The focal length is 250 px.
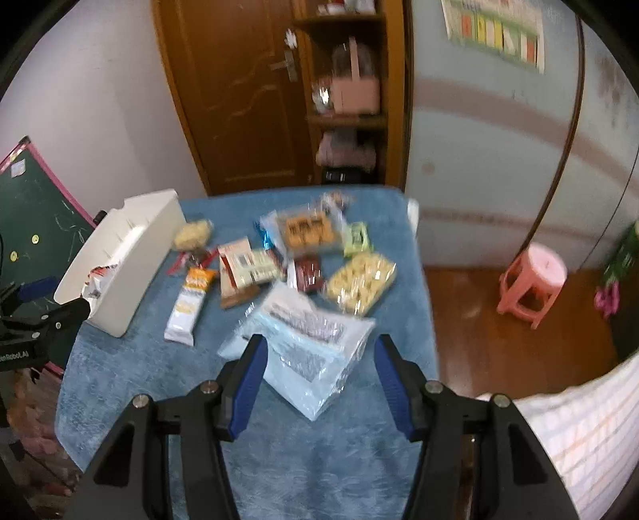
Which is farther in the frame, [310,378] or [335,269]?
[335,269]

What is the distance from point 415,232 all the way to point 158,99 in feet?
5.168

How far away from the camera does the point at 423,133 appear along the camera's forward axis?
66.4 cm

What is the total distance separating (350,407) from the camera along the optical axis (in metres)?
0.233

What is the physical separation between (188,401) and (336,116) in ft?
3.145

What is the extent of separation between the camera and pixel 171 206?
1.343ft

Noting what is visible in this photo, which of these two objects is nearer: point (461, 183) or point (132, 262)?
point (132, 262)

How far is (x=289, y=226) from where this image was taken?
1.216 ft

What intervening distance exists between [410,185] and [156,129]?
1.408 metres

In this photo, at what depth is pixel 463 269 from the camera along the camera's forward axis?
1.142 metres

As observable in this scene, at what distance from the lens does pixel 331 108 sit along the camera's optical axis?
33.64 inches

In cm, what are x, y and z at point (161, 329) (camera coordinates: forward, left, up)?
(31.8, 24.9, -8.5)

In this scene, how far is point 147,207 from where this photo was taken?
1.541 feet

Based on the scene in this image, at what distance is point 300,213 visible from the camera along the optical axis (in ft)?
1.275

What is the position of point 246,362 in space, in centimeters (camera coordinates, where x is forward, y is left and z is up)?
(9.0, 2.9, -3.5)

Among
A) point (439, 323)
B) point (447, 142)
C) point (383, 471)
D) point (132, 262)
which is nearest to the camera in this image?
point (383, 471)

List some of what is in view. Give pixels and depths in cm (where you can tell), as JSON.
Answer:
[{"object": "green chalkboard", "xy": [36, 228]}, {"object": "pink stool", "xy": [533, 282]}, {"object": "brown packet", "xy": [236, 272], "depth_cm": 32.6}, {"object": "pale blue clear bag", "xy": [308, 352]}, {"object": "biscuit tray", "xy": [310, 232], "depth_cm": 36.0}, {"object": "bin", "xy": [132, 280], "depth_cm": 32.6}]

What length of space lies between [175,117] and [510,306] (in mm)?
2190
